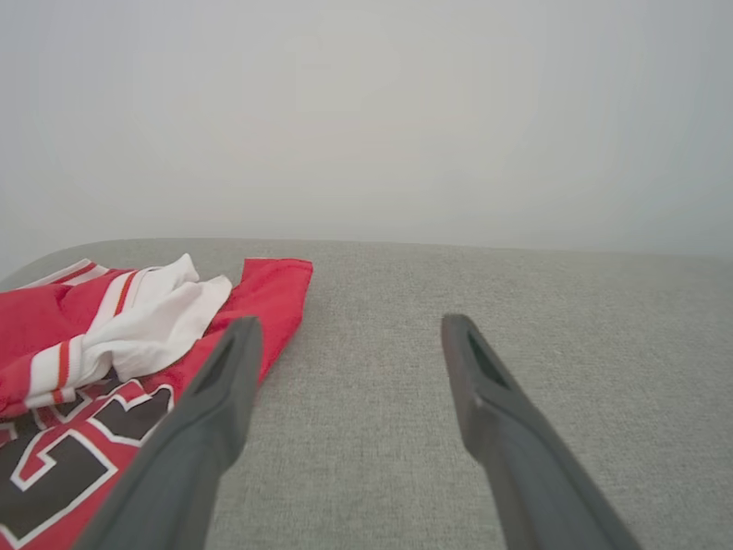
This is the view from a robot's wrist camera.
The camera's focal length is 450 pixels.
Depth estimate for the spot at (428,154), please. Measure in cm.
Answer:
59.0 centimetres.
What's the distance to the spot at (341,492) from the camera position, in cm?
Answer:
21.0 centimetres.
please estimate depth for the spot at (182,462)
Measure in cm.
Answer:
6.9 centimetres.
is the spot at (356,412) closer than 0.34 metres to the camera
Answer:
Yes.
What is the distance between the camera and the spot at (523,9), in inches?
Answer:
20.0 inches.
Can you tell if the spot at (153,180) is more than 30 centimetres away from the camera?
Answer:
Yes.
